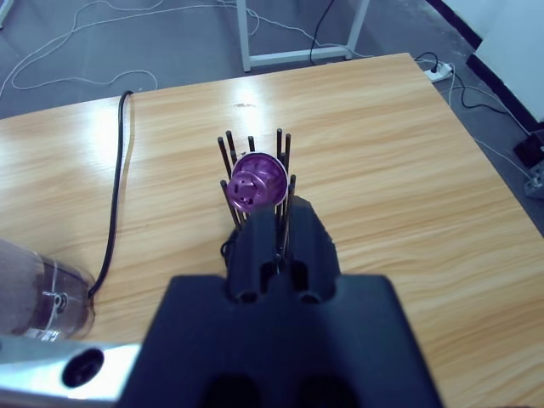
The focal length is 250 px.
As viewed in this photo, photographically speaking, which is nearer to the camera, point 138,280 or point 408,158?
point 138,280

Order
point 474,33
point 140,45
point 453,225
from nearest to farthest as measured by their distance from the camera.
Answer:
point 453,225
point 140,45
point 474,33

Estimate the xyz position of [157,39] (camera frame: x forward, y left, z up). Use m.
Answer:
(1.776, 0.863, 1.258)

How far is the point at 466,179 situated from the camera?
1.321ft

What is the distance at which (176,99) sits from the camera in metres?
0.46

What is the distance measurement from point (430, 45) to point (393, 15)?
1.470 ft

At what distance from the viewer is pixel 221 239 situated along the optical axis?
348 mm

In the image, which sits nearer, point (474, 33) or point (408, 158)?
point (408, 158)

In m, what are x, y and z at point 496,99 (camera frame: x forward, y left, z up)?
(1.651, -1.457, 0.785)

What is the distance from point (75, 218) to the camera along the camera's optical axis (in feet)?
1.16

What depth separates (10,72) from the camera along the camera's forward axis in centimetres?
159.6

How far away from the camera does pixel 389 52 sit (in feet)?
5.99

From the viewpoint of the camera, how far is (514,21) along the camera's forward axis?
142.9 centimetres

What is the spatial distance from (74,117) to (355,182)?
0.49 m

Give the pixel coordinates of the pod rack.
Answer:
(286,153)

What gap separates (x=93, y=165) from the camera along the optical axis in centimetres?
39.3

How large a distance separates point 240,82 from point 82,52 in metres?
1.96

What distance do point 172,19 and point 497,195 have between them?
7.844ft
